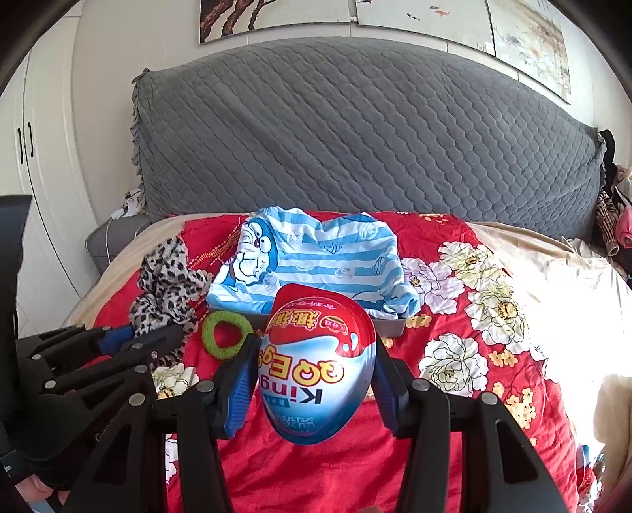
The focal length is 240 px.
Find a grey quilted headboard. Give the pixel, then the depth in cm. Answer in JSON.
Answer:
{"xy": [356, 138], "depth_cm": 61.3}

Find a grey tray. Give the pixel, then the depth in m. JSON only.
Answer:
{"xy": [389, 326], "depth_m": 0.319}

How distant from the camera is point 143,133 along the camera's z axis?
2.000ft

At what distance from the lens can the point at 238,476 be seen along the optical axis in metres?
0.184

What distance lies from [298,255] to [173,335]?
0.377 metres

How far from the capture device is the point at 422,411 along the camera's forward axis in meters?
0.060

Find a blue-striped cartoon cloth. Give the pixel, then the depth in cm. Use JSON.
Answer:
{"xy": [316, 261], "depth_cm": 48.4}

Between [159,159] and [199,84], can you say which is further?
[159,159]

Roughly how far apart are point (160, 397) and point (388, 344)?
1.107 feet

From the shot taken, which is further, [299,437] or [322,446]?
[322,446]

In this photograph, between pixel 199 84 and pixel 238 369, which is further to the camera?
pixel 199 84

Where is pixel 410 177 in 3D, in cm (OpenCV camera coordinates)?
(29.0, -29.7, 65.1)

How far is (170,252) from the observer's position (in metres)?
0.155

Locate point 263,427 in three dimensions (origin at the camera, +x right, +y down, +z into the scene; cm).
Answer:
(-5.9, 17.7, 24.0)

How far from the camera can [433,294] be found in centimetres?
38.0

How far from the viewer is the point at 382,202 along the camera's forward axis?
697 mm

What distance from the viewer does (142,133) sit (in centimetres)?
61.0

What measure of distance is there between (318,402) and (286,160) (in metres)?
0.703

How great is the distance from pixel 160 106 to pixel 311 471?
101.6cm

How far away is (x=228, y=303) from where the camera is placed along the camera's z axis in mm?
344

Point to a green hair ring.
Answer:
[227,336]
